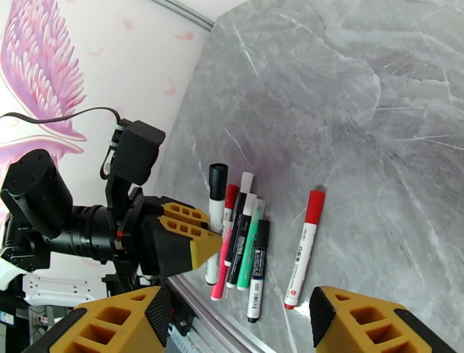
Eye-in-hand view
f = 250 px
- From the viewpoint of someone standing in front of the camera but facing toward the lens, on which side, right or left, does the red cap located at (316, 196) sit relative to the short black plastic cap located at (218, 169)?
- Left
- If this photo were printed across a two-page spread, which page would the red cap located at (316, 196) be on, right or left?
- Right
